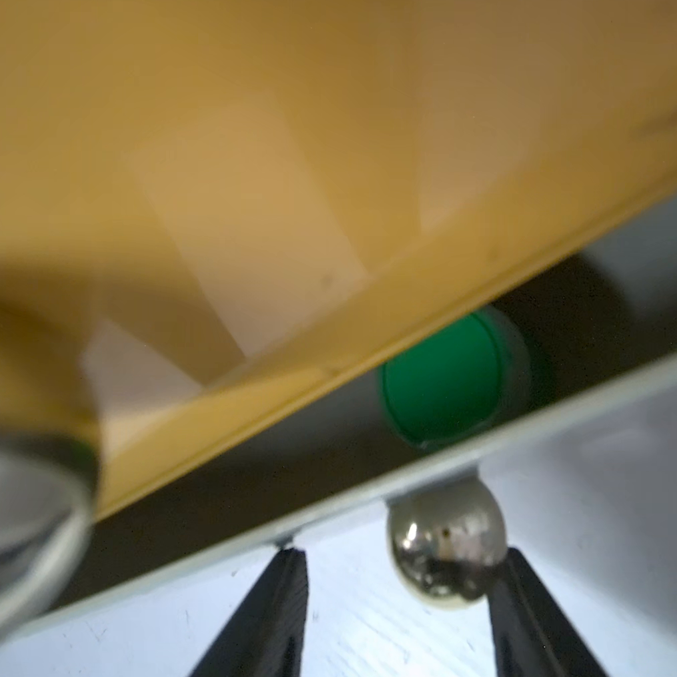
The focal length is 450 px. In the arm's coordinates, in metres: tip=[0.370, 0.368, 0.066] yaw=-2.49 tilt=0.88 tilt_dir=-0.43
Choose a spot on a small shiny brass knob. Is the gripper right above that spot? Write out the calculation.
Small shiny brass knob: at (437, 551)
Spot straight below the gripper: (395, 567)
Offset right in the picture ≈ 0.011 m
Offset up in the picture ≈ 0.004 m
Picture right, in the arm's axes = (cos(yaw), sin(yaw)) = (cos(-2.49), sin(-2.49)) = (-0.795, -0.606)
Picture up, in the arm's axes = (-sin(yaw), cos(yaw)) = (0.606, -0.795)
Move = offset right * picture right + offset up * picture up = 0.011 * (-0.795, -0.606) + 0.004 * (0.606, -0.795) = (-0.006, -0.010) m
Target = tip + move = (0.370, 0.368) + (-0.006, -0.010) = (0.364, 0.358) m
Length of the move = sqrt((-0.006)^2 + (-0.010)^2) = 0.012 m
Lined up (within 0.02 m)? 0.012 < 0.02, so yes
